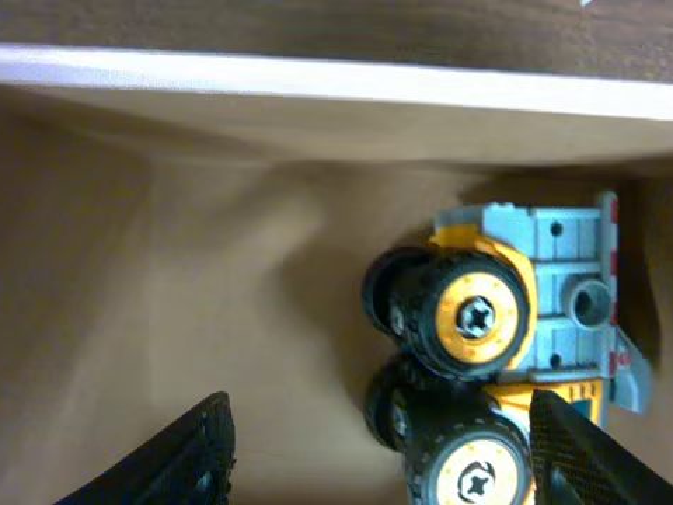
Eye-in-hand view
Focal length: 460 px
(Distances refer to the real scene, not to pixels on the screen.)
Query: Find the distance between the spot at pixel 578,459 and the spot at pixel 184,383. Tell me briefly.
Result: Straight line: 5.9 inches.
Query: Find the distance between the spot at pixel 513,376 and the spot at pixel 394,394. Tell me briefly.
Result: Straight line: 1.6 inches.
Query: Find the distance between the spot at pixel 163,358 and the spot at pixel 345,25. Tell me briefly.
Result: Straight line: 5.8 inches.
Query: Range to the spot at pixel 513,376? Tell me briefly.
Result: 5.0 inches or so.
Query: What's the depth of the spot at pixel 578,459 in this frame? Tell me briefly.
Result: Somewhere near 2.7 inches.
Query: Determine whether the spot at pixel 592,418 or the spot at pixel 345,25 is closer to the camera. Tell me briefly.
Result: Going with the spot at pixel 592,418.
Query: How far is the spot at pixel 184,383 from me, looking through this camera? Tell me briefly.
Result: That's 7.2 inches.
Query: Please tell me the depth of the spot at pixel 163,358 as seen from the camera. Tell me briefly.
Result: The spot at pixel 163,358 sits about 7.2 inches away.
